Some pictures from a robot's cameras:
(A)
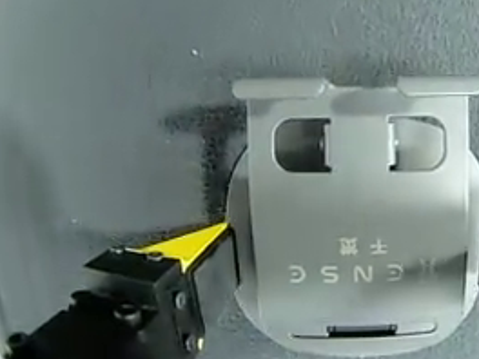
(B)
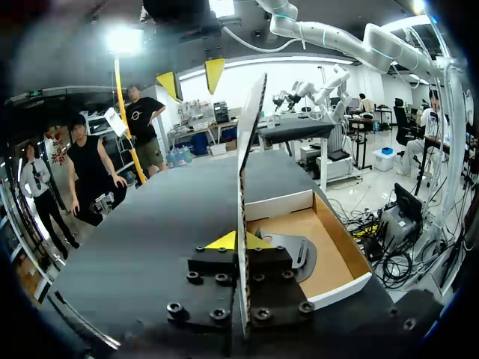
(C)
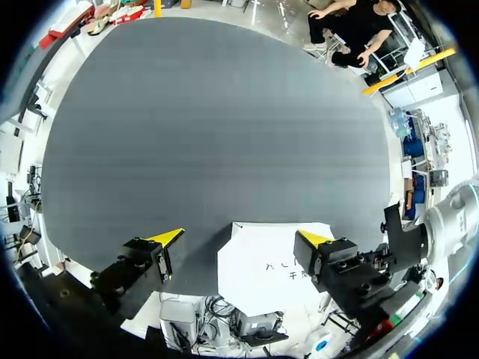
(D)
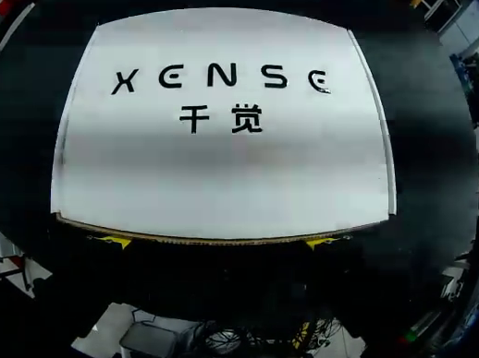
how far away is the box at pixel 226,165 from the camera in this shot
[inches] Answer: Its depth is about 3.2 inches.
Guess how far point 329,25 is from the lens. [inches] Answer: Roughly 3.7 inches from the viewpoint.
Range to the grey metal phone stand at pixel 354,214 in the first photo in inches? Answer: Roughly 3.8 inches from the viewpoint.
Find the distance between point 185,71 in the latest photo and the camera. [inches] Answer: I'd estimate 3.2 inches.
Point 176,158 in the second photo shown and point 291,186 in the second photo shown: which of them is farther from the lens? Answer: Probably point 176,158 in the second photo shown.
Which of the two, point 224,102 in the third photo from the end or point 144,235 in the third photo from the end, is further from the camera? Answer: Point 224,102 in the third photo from the end is the more distant one.
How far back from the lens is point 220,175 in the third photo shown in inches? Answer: It's 10.5 inches away.
